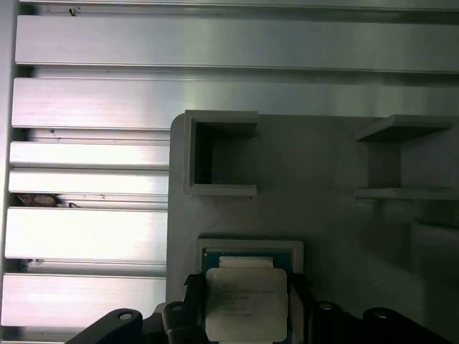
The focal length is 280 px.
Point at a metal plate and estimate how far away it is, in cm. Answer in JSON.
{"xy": [292, 43], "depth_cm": 17.4}
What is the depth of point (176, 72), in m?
0.174
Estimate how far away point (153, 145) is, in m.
0.172
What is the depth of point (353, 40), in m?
0.173
